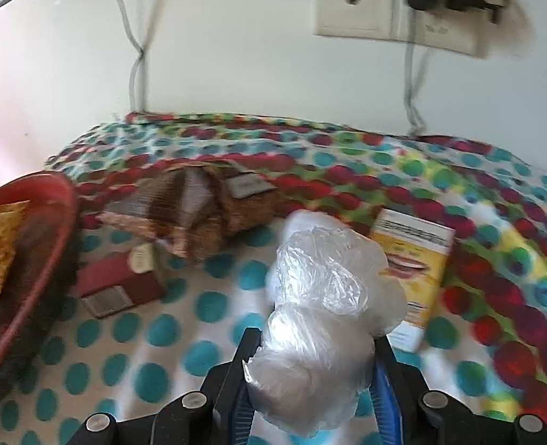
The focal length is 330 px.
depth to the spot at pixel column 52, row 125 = 0.585 metres.
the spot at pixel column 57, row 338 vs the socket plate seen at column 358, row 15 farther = The socket plate seen at column 358, row 15.
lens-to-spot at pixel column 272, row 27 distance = 0.329 metres.
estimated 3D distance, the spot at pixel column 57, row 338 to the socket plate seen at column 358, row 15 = 0.393 metres.
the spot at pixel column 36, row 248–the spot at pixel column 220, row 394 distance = 0.317 metres.
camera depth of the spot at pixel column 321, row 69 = 0.344 metres.
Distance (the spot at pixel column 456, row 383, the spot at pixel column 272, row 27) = 0.377 metres.
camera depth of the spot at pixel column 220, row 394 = 0.078 metres.
